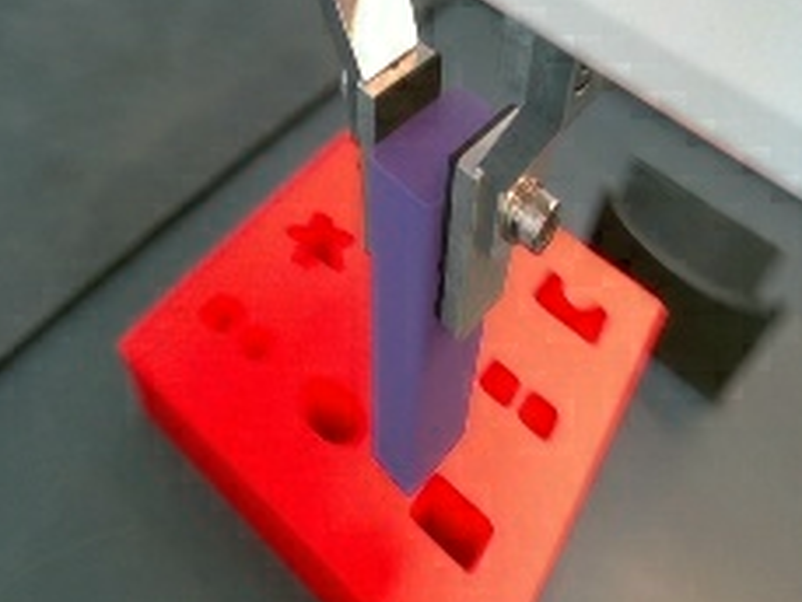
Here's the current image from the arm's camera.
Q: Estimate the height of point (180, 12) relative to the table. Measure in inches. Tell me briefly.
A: Relative to the table, the height of point (180, 12) is 3.1 inches.
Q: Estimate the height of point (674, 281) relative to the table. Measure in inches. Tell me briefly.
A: Point (674, 281) is 2.0 inches above the table.
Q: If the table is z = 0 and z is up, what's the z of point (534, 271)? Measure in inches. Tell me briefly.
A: Point (534, 271) is 1.9 inches above the table.
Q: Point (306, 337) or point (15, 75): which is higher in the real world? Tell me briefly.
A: Of point (306, 337) and point (15, 75), point (15, 75) is higher.
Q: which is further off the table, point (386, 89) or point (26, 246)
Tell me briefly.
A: The one that's higher is point (386, 89).
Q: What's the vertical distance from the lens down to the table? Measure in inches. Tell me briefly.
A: The camera is 11.4 inches above the table.
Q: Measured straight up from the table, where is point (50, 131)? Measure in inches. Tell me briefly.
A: Measured up from the table, point (50, 131) is at 2.6 inches.
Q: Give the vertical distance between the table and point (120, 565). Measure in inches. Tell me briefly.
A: Point (120, 565) is 0.0 inches above the table.
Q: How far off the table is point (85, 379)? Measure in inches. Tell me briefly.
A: Measured up from the table, point (85, 379) is at 0.0 inches.
